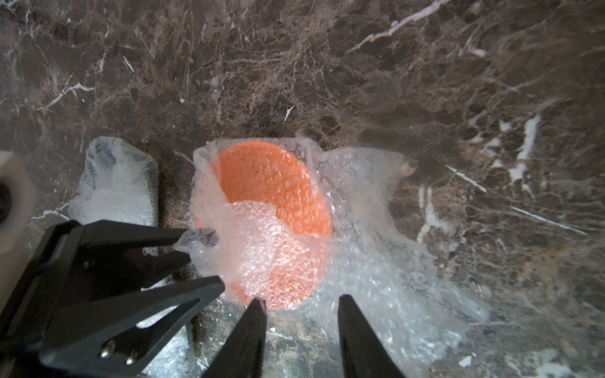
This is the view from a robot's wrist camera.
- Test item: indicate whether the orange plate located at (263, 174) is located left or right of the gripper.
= left
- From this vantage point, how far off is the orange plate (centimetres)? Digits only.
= 18.8
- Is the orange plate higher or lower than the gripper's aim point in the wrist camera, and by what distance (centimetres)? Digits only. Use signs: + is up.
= 1.4
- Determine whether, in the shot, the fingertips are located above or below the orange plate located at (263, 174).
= below
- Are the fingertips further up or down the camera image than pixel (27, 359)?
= up
